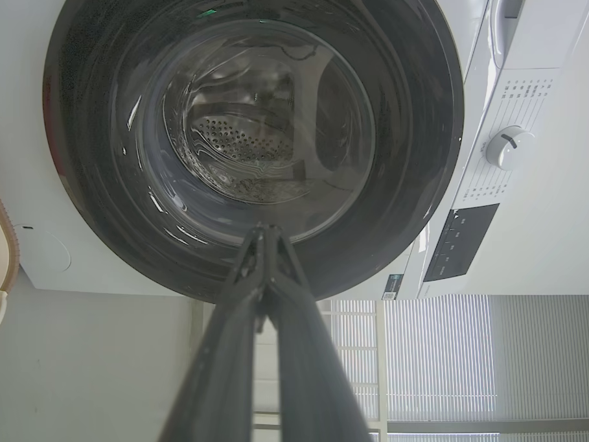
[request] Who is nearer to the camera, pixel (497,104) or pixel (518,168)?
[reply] Pixel (497,104).
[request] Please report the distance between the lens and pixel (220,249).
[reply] 19.3 inches.
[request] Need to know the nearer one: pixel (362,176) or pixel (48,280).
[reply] Pixel (362,176).
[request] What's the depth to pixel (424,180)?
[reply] 16.2 inches.
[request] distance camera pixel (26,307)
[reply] 24.3 inches.
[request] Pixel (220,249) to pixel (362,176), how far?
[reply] 9.4 inches.
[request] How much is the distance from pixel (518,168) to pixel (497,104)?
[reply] 4.9 inches.
